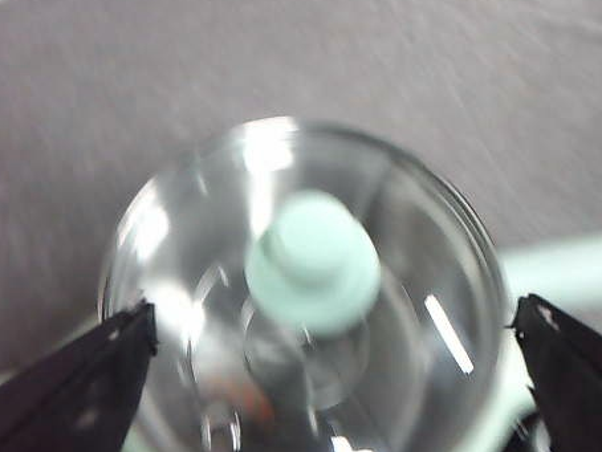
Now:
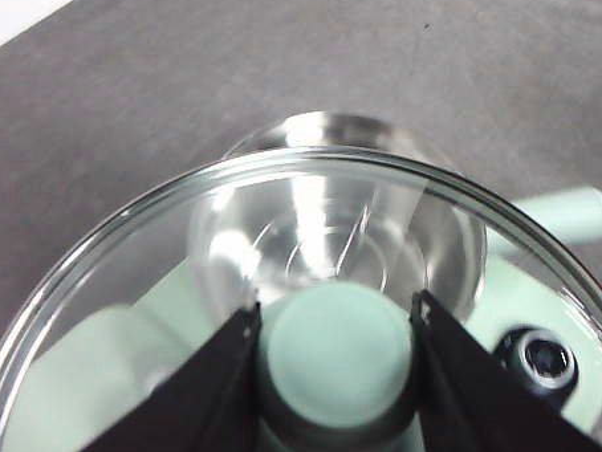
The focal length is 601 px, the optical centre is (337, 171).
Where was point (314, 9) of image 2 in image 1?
[286, 13]
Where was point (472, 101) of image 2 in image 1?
[462, 123]
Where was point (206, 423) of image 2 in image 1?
on the gripper
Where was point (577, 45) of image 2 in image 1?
[574, 66]
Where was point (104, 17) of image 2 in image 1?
[41, 11]
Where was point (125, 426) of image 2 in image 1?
on the gripper
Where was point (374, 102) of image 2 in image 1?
[352, 120]
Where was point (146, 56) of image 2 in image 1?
[89, 57]
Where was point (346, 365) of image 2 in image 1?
out of view
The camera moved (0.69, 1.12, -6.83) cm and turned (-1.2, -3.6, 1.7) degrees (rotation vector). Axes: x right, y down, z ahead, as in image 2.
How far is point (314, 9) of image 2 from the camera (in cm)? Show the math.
Match in image 1: (286, 13)
Lens distortion: small
Without the rotation = (286, 13) rotated by (1.2, 3.6, -1.7) degrees = (319, 1)
Shift in y = 1 - 9 = -8 px, too small to triangulate
Estimated depth ≈ 60.2 cm
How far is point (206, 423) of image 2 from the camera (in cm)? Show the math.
Match in image 1: it moves with the camera, so can't triangulate
Estimated depth ≈ 8.1 cm
